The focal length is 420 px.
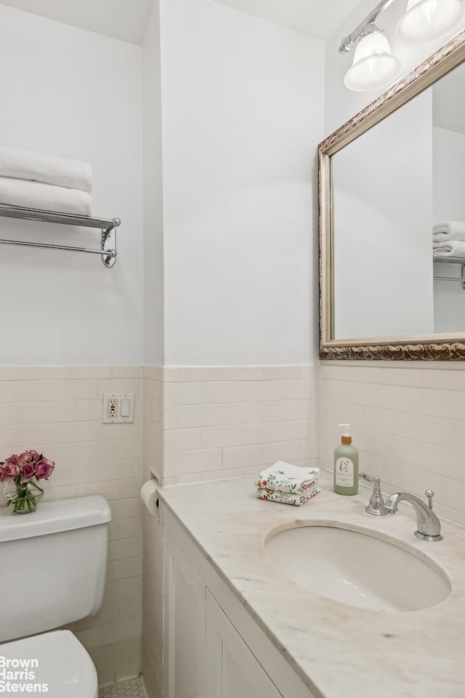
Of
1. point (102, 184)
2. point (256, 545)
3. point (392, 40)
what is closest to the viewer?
point (256, 545)

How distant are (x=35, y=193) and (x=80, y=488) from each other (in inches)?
40.4

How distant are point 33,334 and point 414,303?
1.24 m

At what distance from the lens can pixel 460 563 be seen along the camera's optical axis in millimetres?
851

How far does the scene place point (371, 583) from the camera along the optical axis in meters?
1.02

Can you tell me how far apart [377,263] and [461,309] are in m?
0.36

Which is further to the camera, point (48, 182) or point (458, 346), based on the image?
point (48, 182)

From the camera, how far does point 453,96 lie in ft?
3.47

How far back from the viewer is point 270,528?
104 cm

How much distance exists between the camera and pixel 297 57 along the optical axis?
61.4 inches

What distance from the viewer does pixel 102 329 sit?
1.58 metres

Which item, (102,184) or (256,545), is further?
(102,184)

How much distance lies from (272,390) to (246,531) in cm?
57

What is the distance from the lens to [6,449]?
1.44 metres

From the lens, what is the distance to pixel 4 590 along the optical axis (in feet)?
4.10

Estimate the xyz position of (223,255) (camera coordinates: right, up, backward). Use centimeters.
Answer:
(-3, 32, -143)

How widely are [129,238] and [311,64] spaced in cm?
94

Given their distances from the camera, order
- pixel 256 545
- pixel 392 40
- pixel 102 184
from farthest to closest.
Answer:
pixel 102 184 > pixel 392 40 > pixel 256 545

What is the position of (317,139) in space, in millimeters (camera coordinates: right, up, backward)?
(318, 784, -1586)

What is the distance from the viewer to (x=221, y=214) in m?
1.43

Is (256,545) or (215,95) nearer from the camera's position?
(256,545)

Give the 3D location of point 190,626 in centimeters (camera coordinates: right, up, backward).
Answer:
(-11, -71, -108)

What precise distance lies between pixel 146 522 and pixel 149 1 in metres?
1.83
